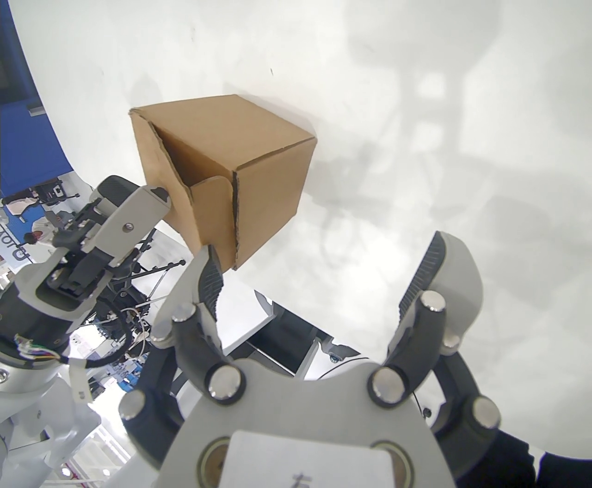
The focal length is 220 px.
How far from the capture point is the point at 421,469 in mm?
42

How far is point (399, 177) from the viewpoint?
0.139 m

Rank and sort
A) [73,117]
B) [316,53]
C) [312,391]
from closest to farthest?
[312,391] → [316,53] → [73,117]

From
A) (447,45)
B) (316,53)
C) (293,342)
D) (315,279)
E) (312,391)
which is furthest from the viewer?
(293,342)

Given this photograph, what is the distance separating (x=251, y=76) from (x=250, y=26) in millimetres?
28

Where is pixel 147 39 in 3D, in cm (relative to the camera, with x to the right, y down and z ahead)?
(-13.6, -16.7, 17.3)

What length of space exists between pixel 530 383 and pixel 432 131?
0.223 m

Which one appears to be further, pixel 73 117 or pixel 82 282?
pixel 73 117

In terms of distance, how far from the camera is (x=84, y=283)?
0.118 meters

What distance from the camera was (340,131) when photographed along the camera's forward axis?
5.56 inches

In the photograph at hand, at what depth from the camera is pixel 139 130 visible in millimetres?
113

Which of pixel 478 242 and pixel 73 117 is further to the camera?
pixel 73 117

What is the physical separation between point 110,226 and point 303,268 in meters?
0.164

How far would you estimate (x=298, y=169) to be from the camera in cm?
15.2

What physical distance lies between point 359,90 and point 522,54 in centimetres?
7.2

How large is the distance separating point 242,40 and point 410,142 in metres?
0.127

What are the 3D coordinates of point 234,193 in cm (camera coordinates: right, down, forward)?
(-3.5, -2.0, 11.1)

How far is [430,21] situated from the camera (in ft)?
0.312

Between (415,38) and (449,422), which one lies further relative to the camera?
(415,38)

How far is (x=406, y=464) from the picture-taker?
1.68 inches

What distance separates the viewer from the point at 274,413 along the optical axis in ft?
0.166

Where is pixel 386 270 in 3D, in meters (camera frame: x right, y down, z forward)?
(0.068, 0.030, 0.182)

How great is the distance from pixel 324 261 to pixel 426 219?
96 millimetres
